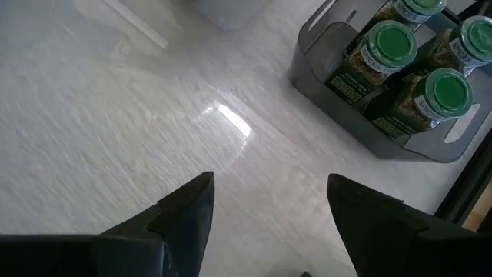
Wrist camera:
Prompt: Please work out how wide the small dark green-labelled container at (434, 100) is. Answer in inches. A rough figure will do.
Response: Looks like 2 in.

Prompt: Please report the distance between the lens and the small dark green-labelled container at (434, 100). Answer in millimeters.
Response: About 206 mm.

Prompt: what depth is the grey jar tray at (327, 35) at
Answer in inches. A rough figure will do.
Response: 13 in, roughly.

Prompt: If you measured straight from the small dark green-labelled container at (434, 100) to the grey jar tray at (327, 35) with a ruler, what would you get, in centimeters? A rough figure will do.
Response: I get 18 cm.

